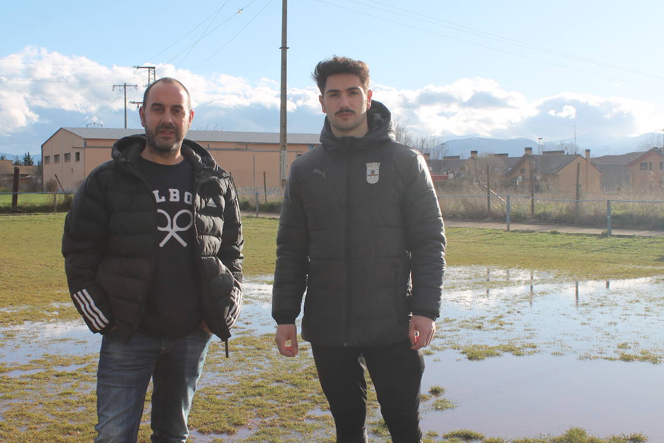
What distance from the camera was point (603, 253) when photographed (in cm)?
1529

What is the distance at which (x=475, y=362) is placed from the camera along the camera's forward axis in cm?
593

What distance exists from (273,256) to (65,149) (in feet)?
151

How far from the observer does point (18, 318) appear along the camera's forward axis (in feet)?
26.3

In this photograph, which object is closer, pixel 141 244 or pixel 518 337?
pixel 141 244

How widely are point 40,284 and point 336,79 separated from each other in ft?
30.5

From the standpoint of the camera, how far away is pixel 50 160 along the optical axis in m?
59.8

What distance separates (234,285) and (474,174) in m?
58.0

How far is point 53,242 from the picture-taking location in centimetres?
1789

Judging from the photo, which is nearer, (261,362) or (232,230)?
(232,230)

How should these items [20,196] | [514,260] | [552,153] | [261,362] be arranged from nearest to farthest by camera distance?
[261,362]
[514,260]
[20,196]
[552,153]

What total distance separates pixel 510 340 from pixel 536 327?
0.79 meters

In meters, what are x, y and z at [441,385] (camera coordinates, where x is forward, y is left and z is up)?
(5.22, -0.82, -1.23)

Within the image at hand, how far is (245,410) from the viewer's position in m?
4.61

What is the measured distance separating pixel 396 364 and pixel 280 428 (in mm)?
1747

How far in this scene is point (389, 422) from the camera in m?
2.82

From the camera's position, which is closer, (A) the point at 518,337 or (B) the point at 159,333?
(B) the point at 159,333

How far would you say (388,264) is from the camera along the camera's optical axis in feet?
9.19

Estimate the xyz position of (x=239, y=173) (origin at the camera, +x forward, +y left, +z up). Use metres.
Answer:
(54.44, 7.26, 3.79)

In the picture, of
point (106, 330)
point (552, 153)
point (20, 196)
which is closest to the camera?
point (106, 330)

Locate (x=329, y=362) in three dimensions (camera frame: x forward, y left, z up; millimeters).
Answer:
(2845, 12, -578)

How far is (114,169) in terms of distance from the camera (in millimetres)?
2808

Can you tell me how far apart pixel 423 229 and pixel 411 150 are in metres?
0.36
